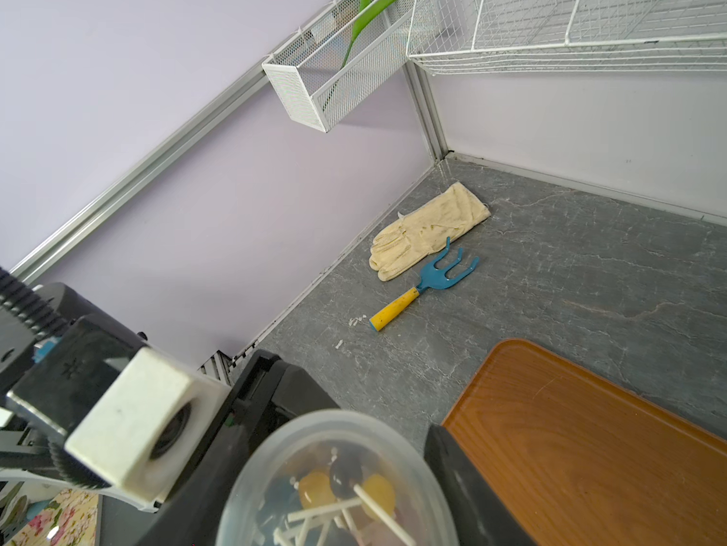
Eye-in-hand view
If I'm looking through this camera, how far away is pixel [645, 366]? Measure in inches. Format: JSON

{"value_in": 16.3}

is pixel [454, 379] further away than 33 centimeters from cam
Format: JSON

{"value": true}

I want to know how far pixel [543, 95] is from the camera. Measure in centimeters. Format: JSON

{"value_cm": 56.2}

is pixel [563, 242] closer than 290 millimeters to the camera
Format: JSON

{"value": false}

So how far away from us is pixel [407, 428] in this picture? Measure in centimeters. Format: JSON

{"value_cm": 47.8}

